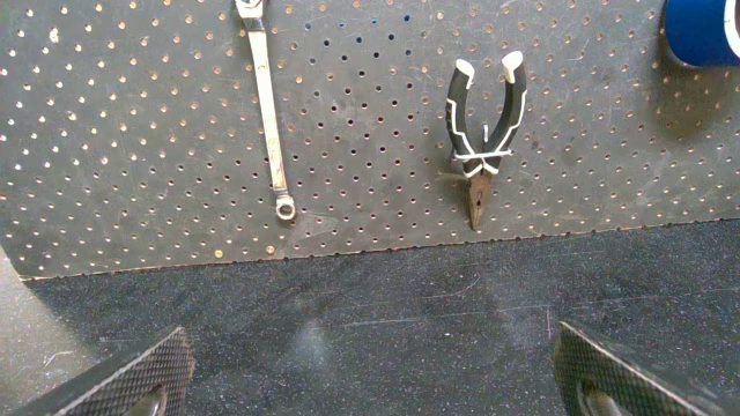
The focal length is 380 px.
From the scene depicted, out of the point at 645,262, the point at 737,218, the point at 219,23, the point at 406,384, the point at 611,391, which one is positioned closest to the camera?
the point at 611,391

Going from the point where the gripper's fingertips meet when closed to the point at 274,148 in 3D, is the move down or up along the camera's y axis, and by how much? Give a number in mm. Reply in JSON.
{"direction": "up", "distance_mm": 89}

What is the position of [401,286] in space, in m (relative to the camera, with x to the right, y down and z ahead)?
(0.035, 0.068, 0.333)

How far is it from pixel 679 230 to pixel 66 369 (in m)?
0.555

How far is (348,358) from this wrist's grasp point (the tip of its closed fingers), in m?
0.190

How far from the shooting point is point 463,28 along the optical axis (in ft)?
0.969

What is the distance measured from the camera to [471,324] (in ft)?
0.951

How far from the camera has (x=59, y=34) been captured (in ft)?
0.950

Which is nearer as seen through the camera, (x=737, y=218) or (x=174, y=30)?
(x=174, y=30)

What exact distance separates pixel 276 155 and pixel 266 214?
0.205 feet

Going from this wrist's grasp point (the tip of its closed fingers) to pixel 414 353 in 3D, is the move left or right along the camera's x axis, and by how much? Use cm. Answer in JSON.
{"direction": "right", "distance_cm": 3.8}

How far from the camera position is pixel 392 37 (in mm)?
297

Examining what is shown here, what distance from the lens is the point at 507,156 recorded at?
0.341 m

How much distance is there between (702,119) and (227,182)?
42.9cm

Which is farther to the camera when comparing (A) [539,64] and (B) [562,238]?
(B) [562,238]

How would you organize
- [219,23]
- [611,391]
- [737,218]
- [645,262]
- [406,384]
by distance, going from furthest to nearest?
[737,218]
[645,262]
[219,23]
[406,384]
[611,391]

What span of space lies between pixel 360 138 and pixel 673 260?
300 mm

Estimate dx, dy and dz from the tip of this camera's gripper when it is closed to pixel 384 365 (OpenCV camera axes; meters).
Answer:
(0.015, 0.075, 0.167)

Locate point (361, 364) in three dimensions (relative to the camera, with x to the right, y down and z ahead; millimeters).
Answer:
(-1, 111, 266)

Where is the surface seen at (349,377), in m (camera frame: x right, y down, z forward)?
(-0.009, 0.116, 0.258)

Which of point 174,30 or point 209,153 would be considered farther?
point 209,153

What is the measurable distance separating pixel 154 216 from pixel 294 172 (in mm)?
144

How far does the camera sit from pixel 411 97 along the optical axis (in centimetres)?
31.7

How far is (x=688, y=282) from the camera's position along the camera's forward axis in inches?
12.10

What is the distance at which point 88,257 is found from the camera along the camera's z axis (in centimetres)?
37.5

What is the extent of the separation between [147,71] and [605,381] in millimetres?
352

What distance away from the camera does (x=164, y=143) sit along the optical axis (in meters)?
0.328
